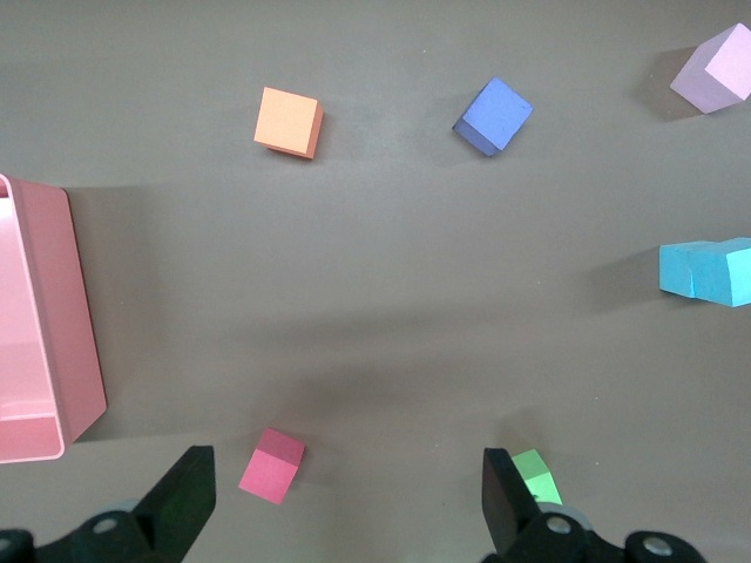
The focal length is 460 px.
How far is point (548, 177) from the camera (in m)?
0.576
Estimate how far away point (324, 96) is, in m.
0.554
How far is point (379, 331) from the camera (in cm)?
60.4
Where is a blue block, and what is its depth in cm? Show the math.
Location: (496, 114)
Edge pixels: (472, 144), (514, 91)
Size in pixels = sqrt((514 - 472)**2 + (144 - 91)**2) = 68 px
Actual size ~ 7.5 cm
Depth = focal length * actual size / size in pixels = 460 * 7.5 / 68 = 50.7 cm
